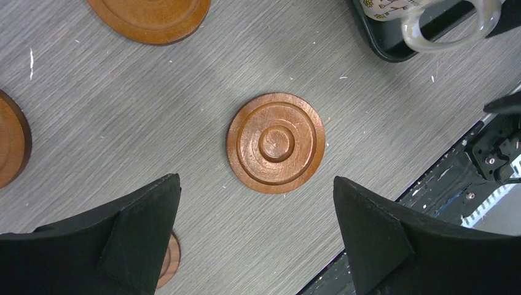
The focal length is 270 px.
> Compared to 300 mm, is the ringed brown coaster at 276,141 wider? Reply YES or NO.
NO.
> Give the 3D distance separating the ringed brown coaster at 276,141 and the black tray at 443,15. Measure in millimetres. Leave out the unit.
248
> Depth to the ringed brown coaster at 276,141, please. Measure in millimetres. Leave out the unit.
286
